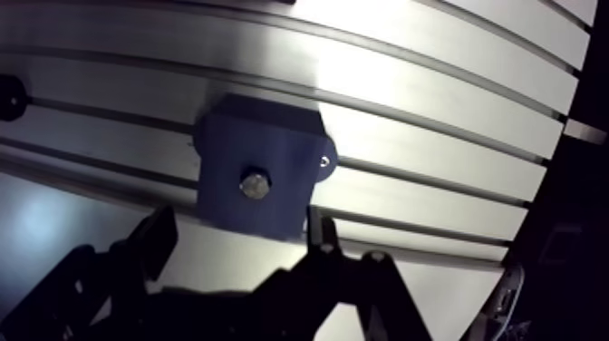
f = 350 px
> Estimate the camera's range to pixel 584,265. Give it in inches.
65.5 inches
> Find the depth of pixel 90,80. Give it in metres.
0.254 metres
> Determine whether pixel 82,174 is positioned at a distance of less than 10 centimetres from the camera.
No
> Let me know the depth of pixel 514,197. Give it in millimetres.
307 millimetres
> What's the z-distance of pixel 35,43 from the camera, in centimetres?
23.5 centimetres
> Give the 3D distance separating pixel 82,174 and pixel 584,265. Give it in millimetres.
2557 millimetres
